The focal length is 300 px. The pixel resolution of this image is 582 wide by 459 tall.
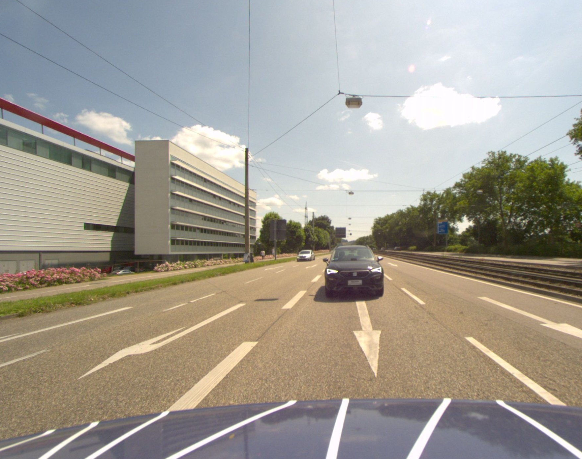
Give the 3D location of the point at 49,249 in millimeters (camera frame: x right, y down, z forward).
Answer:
(-43329, 4204, 65258)

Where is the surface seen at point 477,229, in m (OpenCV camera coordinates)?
(37.83, -0.19, 54.78)

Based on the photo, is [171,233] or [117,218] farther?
[117,218]

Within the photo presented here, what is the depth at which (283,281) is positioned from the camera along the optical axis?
51.5 ft

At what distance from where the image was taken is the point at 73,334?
735 cm

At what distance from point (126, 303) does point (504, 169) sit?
50.0m

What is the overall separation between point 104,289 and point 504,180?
50158 millimetres

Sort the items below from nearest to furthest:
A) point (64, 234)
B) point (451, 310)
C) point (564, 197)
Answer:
point (451, 310) < point (564, 197) < point (64, 234)

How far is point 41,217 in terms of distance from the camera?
6420 cm

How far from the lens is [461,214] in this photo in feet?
160

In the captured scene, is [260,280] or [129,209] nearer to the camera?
[260,280]

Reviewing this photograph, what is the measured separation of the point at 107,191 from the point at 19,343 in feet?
265

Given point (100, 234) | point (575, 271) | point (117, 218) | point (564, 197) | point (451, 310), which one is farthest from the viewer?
point (117, 218)

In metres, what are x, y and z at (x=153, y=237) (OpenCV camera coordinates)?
(-28.29, 2.19, 71.55)

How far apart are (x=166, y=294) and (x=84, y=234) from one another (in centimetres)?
6958

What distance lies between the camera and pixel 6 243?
192 feet

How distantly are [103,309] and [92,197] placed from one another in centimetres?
7429

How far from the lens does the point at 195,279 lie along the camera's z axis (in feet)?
58.0

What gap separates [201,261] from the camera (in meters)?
31.2

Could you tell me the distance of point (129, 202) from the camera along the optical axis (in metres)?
85.1

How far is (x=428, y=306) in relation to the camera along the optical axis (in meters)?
7.44

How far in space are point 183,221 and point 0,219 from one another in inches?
1097

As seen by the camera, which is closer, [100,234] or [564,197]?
[564,197]
